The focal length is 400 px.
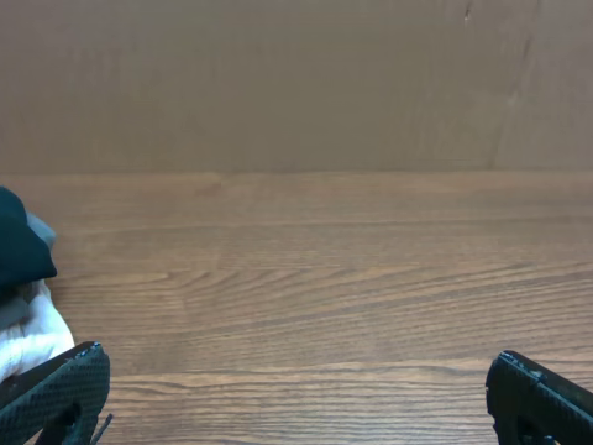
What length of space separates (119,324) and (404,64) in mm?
474

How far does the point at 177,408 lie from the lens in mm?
268

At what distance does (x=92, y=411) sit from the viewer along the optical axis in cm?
8.9

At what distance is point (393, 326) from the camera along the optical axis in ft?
1.103

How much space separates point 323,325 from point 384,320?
54 mm

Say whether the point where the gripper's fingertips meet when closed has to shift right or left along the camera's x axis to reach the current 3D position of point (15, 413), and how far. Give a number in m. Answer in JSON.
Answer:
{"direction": "left", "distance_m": 0.046}

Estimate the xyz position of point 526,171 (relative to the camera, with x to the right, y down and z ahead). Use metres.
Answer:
(0.372, -0.083, 0.639)

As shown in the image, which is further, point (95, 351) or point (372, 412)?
point (372, 412)

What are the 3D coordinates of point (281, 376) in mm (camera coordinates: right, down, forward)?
(-11, 112, 292)

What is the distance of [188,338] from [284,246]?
0.154 metres

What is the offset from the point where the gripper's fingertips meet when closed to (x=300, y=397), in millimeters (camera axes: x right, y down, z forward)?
(3, 87, 181)

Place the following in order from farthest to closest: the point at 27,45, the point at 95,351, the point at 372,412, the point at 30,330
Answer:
the point at 27,45 → the point at 30,330 → the point at 372,412 → the point at 95,351

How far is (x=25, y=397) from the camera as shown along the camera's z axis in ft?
0.224

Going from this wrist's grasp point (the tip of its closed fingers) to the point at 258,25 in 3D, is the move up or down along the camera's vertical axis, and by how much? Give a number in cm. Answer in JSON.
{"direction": "up", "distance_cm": 28.5}

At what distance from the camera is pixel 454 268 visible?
40.9cm

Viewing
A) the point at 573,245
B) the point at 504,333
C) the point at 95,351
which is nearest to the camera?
the point at 95,351

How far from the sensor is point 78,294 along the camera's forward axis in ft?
1.193

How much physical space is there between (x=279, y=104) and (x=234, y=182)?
5.04 inches

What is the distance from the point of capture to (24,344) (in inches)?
10.99

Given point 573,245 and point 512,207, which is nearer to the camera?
point 573,245

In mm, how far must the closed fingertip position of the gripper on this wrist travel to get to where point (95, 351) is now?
46

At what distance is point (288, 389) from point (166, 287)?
0.160 meters

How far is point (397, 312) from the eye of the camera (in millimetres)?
353

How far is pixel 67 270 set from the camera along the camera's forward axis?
396 mm

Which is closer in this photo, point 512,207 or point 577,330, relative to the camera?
point 577,330

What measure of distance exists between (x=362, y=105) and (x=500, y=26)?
8.22 inches

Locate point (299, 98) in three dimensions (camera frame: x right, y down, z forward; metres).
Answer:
(0.005, -0.174, 0.563)
